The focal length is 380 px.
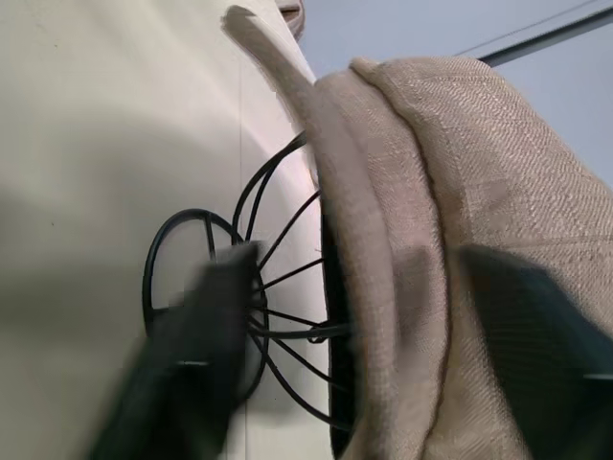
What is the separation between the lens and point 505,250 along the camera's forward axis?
108mm

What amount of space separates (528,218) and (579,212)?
0.02 m

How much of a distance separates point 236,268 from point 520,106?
0.12 metres

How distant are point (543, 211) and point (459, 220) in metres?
0.02

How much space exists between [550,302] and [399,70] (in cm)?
10.7

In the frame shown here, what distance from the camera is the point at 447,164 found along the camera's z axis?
0.387 feet

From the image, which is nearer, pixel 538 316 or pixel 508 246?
pixel 538 316

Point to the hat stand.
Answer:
(278,317)

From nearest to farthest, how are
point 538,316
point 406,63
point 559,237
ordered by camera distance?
point 538,316 → point 559,237 → point 406,63

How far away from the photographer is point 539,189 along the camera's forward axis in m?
0.12

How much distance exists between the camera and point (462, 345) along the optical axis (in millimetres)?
107

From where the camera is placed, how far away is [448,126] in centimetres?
12.7

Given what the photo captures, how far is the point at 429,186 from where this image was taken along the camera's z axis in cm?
12.1

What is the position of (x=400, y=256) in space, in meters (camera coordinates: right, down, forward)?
(0.029, 0.008, 0.110)

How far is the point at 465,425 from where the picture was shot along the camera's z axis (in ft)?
0.34

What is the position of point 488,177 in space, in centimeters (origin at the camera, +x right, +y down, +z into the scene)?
(5.6, -1.6, 11.3)

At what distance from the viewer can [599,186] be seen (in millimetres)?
124

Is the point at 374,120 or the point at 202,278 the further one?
the point at 374,120
